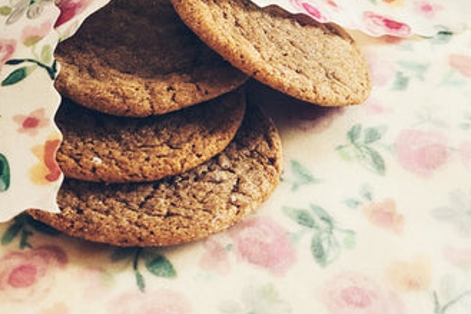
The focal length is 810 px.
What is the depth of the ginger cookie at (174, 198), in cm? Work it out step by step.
Opposite edges: (34, 219), (275, 126)
True size: about 6.1 cm
Apparent size = sqrt((275 - 34)^2 + (219 - 126)^2) = 258 px
Depth = focal length * true size / apparent size = 810 * 6.1 / 258 = 19.2 cm
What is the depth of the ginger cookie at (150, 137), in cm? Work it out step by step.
Opposite edges: (55, 123), (245, 111)
True size: about 4.6 cm
Apparent size = sqrt((245 - 55)^2 + (123 - 111)^2) = 190 px
Depth = focal length * true size / apparent size = 810 * 4.6 / 190 = 19.6 cm
